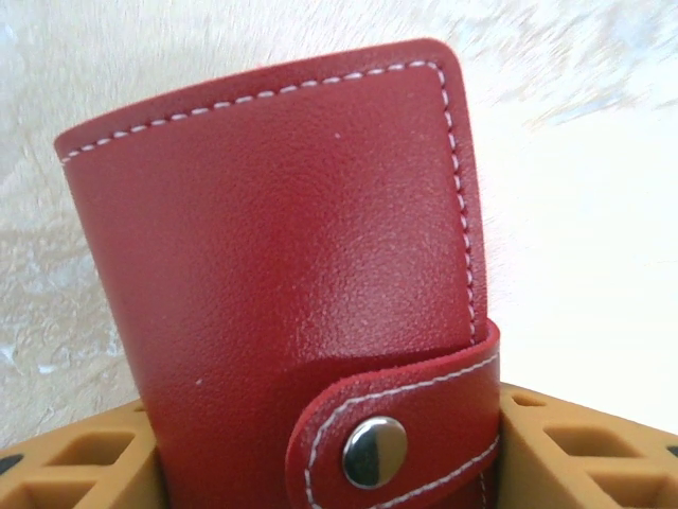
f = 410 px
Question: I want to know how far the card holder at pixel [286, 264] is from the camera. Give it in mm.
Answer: about 56 mm

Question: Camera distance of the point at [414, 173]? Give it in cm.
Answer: about 5.8 cm

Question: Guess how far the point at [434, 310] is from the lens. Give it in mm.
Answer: about 61 mm

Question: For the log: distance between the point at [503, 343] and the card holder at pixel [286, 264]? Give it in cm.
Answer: about 9.8 cm

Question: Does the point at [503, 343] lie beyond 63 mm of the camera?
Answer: yes

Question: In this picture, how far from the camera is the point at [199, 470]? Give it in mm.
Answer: about 61 mm

